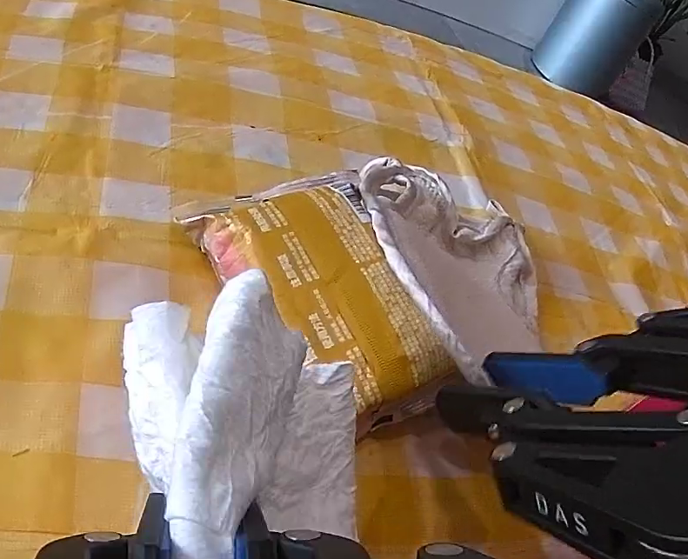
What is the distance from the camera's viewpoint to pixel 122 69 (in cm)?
34.2

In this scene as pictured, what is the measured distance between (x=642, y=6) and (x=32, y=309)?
180.2 cm

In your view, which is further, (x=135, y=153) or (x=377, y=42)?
(x=377, y=42)

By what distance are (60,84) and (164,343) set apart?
23.8 cm

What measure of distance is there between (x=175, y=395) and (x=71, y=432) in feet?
0.305

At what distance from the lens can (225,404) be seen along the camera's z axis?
0.127 metres

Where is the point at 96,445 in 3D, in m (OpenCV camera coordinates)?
(-0.083, 0.056, 0.205)

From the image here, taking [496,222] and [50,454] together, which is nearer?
[50,454]

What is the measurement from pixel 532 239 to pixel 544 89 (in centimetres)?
25.0

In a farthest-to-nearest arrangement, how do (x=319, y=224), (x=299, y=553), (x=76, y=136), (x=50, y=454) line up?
1. (x=76, y=136)
2. (x=319, y=224)
3. (x=50, y=454)
4. (x=299, y=553)

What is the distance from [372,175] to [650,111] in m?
2.086

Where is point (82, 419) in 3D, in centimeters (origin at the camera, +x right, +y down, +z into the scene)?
(-9.0, 4.8, 20.8)

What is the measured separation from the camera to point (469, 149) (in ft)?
1.399

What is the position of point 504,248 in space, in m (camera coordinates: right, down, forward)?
(0.087, -0.018, 0.343)

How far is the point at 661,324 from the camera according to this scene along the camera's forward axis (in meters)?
0.213

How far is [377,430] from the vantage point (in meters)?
0.259

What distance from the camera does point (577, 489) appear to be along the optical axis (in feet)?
0.473

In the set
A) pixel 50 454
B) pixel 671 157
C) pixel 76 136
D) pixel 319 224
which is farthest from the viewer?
pixel 671 157

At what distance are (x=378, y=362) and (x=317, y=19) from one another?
13.09 inches

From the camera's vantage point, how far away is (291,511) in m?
0.148

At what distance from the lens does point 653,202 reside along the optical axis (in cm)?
52.8

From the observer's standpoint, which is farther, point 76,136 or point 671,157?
point 671,157

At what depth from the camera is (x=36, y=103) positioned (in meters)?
0.300
